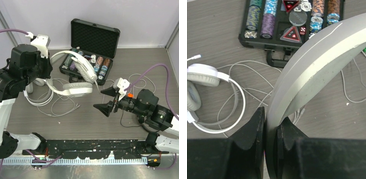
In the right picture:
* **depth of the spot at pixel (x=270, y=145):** 0.107 meters.
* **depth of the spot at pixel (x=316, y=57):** 0.090 meters.
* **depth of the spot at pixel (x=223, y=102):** 0.550 meters.
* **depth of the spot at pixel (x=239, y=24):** 0.599 meters.
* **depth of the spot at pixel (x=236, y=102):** 0.527 meters.
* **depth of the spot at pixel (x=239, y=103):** 0.549 meters.
